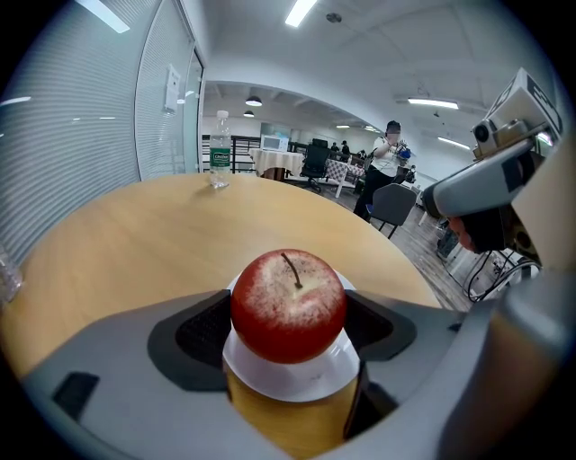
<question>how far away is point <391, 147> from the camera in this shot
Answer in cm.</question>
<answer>about 122.2 cm</answer>
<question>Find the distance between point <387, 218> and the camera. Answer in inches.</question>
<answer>about 48.5 in</answer>
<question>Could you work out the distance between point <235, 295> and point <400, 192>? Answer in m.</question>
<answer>about 1.476 m</answer>
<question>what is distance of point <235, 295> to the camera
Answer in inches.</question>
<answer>about 3.4 in</answer>
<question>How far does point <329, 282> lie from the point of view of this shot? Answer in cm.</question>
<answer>about 9.3 cm</answer>
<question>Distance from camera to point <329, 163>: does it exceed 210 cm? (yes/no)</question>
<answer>yes</answer>
